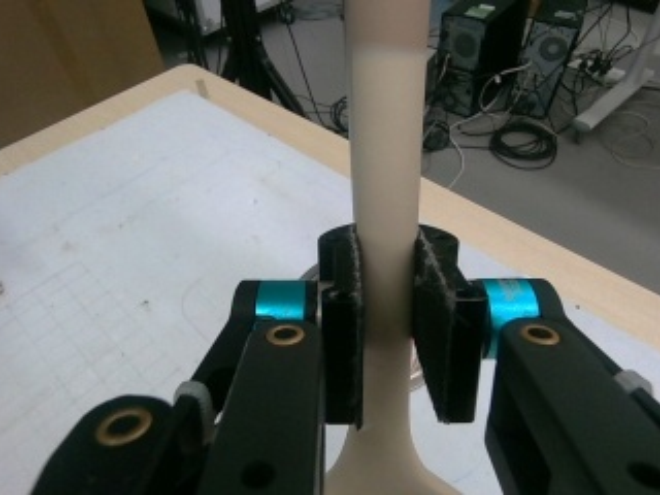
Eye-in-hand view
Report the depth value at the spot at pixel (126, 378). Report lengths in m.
Its depth is about 0.360 metres.
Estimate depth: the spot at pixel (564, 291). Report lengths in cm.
Its depth is about 38.6 centimetres.
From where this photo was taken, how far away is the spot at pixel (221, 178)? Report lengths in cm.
Approximately 52.0 centimetres.
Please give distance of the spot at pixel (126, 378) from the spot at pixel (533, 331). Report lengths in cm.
About 36.1 centimetres, straight-line.
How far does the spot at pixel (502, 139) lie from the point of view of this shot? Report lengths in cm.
Around 155.2 centimetres.
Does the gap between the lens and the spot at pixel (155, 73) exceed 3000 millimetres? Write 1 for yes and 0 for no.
0
